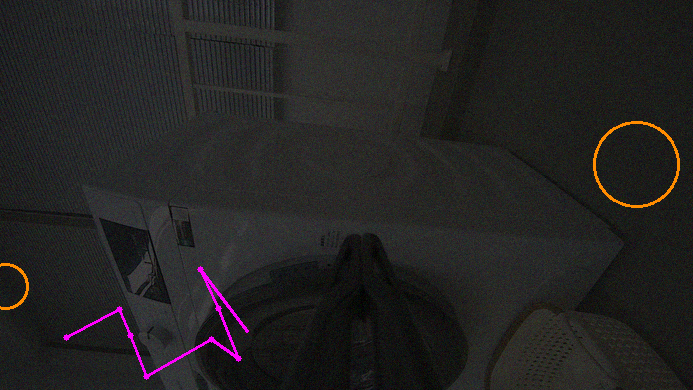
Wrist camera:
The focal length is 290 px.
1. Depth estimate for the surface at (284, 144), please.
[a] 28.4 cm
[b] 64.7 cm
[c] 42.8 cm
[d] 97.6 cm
[b]
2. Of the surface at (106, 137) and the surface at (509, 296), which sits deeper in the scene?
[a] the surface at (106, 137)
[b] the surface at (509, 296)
[a]
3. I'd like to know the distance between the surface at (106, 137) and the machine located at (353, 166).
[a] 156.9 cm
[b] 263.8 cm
[a]
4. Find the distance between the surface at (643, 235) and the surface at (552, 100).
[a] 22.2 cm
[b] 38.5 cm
[b]
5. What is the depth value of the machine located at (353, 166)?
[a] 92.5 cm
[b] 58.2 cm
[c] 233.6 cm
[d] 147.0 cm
[b]
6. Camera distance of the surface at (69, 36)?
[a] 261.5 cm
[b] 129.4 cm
[b]
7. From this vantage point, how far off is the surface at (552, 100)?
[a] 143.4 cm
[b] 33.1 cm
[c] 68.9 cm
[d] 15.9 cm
[c]
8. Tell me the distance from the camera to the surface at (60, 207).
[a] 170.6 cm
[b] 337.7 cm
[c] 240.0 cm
[a]
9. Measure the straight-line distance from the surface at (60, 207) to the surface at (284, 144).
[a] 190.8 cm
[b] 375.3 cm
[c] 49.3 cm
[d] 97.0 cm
[a]
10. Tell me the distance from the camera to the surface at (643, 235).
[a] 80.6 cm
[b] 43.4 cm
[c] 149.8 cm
[b]
